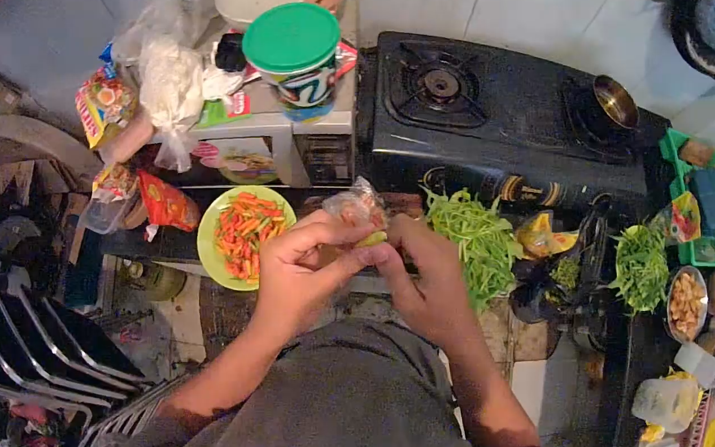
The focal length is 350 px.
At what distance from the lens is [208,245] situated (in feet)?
2.248

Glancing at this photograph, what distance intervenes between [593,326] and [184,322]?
1850 mm

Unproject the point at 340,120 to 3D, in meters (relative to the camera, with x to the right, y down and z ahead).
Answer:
(-0.024, -0.152, 0.497)

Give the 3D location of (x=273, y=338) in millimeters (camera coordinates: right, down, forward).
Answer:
(-77, 105, 299)

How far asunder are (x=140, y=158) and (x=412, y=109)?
63.5 centimetres

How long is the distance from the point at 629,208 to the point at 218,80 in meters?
0.941

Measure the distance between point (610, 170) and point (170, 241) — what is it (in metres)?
1.550

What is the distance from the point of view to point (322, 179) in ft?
2.189

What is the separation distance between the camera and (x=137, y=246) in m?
1.243

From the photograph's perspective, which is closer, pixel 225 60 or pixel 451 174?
pixel 225 60

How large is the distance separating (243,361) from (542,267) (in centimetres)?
65.8

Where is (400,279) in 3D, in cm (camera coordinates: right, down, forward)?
(3.5, 4.6, 28.2)

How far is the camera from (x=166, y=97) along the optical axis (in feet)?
1.424

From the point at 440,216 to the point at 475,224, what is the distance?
6.6 centimetres

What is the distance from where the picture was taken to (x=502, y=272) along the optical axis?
618mm

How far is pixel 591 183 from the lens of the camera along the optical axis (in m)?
0.661

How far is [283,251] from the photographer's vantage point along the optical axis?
285 mm

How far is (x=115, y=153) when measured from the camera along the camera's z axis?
0.469 m

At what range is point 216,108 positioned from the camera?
49.4 centimetres
